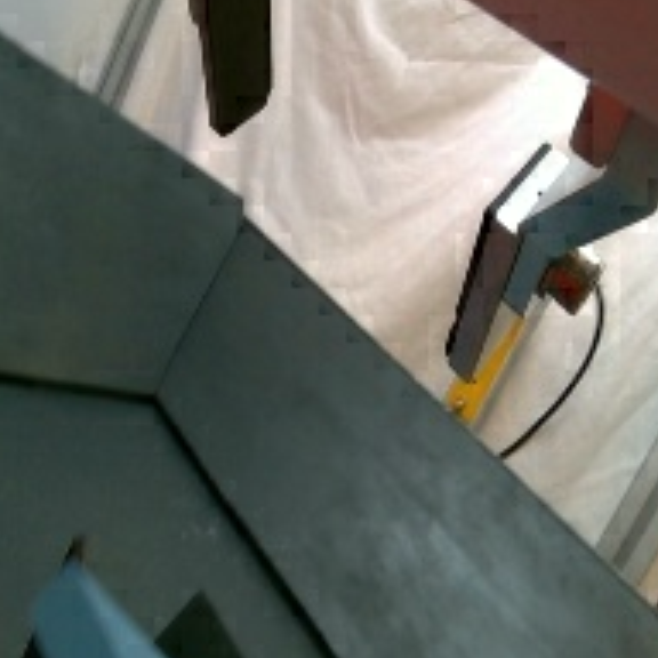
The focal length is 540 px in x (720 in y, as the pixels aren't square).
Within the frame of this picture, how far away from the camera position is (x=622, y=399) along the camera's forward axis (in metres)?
0.533

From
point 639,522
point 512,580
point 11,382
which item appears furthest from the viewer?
point 639,522

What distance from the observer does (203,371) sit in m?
0.526

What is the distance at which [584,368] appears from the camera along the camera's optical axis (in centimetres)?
53.0

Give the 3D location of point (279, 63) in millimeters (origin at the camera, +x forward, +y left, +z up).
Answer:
(816, 76, 306)

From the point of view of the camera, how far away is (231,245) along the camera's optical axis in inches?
24.82

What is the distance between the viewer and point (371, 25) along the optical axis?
746 millimetres

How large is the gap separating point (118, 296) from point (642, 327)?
1.650 ft

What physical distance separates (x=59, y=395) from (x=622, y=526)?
49.3 centimetres

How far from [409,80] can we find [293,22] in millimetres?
220

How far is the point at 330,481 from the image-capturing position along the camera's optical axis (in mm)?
465

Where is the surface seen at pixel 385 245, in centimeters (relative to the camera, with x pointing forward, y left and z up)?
(68.0, -7.1, 7.9)

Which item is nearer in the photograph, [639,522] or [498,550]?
[498,550]

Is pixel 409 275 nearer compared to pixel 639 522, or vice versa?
pixel 639 522

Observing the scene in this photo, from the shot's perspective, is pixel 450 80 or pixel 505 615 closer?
pixel 505 615

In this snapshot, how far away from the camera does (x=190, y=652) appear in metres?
0.284

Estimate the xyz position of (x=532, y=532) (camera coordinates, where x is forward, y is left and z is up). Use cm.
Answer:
(44.7, -16.7, -12.6)

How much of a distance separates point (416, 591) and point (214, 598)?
0.507ft

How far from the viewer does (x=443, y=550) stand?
43.6 centimetres

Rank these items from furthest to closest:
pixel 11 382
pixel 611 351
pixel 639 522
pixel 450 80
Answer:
pixel 450 80 → pixel 611 351 → pixel 639 522 → pixel 11 382

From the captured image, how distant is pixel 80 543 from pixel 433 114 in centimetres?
59.9

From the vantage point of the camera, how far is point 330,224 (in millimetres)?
723

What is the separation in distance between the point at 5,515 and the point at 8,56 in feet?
0.911
